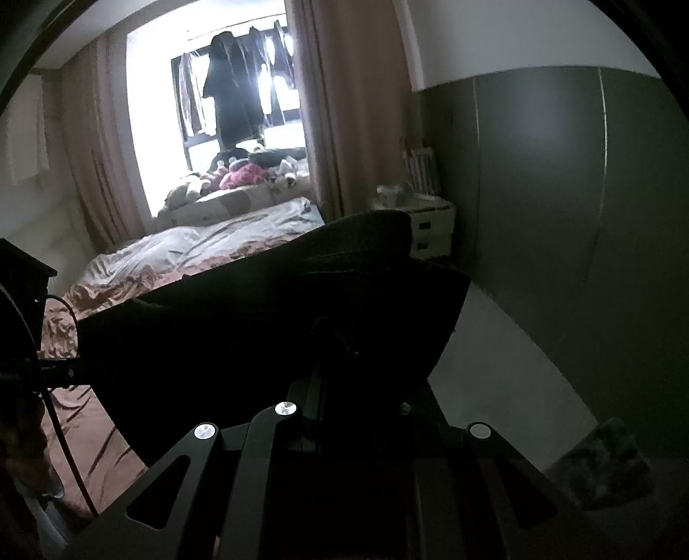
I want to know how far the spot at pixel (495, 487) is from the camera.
about 0.05 m
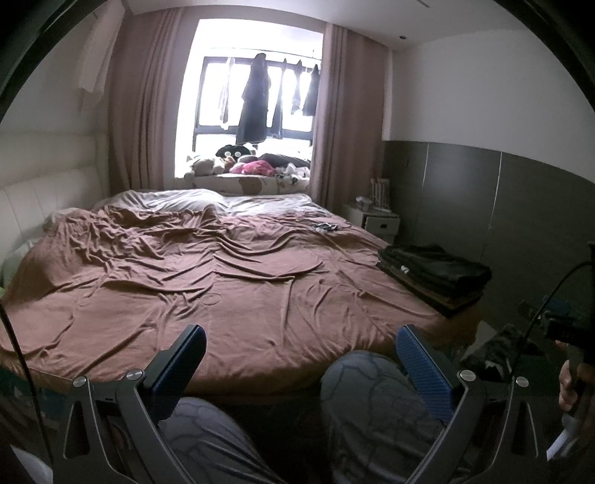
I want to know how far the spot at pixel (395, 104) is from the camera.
about 1.67 m
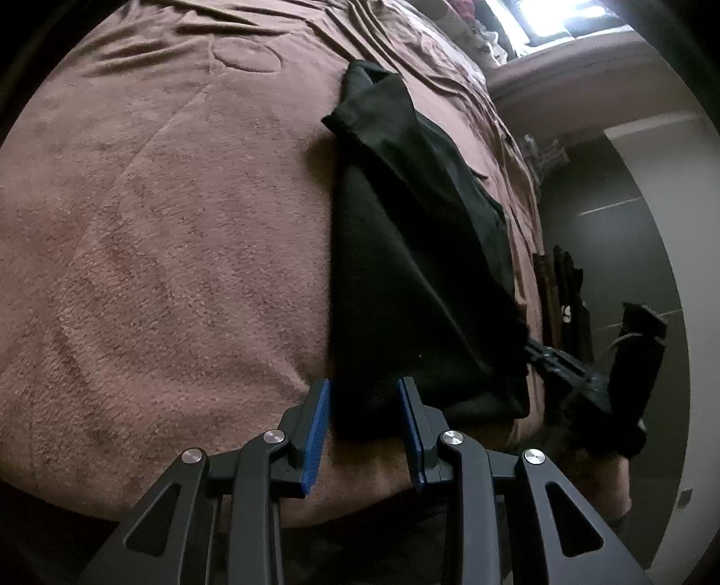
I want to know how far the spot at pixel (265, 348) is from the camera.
about 0.10 m
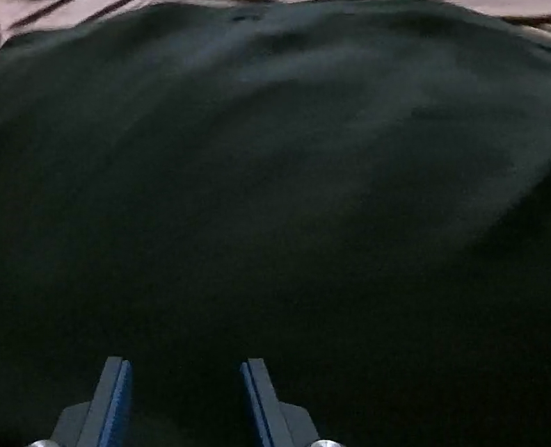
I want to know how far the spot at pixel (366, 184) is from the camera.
about 0.21 m
